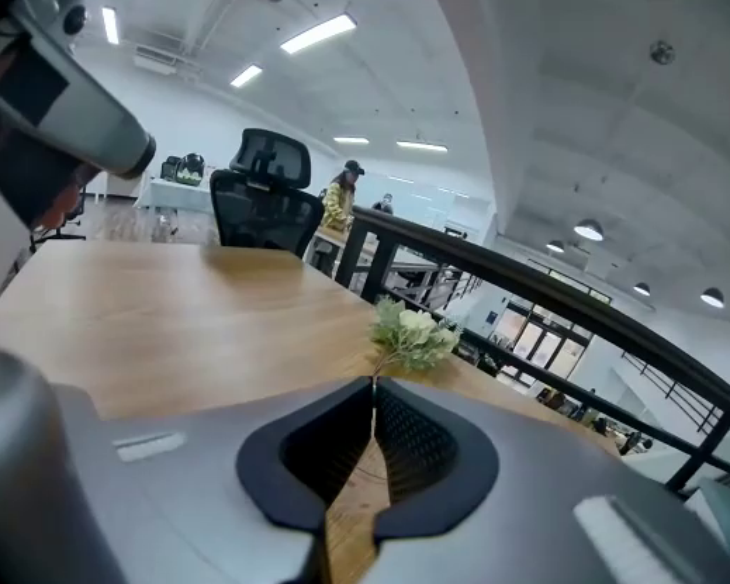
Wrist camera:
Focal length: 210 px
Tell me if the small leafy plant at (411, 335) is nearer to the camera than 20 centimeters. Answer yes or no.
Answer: No
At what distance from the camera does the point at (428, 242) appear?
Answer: 60.9 centimeters
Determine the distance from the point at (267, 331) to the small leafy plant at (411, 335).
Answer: 26.6 centimeters
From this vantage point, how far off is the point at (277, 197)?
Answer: 77.3 centimeters
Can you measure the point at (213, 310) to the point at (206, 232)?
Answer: 399.1 centimeters
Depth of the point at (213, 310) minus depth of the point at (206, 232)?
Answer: -288.3 centimeters
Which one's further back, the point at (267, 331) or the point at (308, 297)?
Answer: The point at (308, 297)
